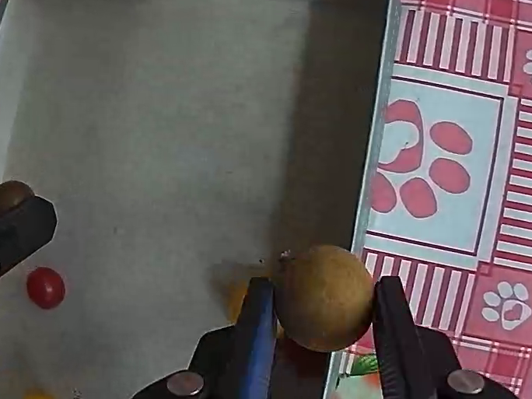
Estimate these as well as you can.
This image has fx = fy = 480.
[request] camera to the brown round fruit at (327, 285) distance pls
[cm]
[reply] Around 10.7 cm.
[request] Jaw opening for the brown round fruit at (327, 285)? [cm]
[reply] Around 2.2 cm.
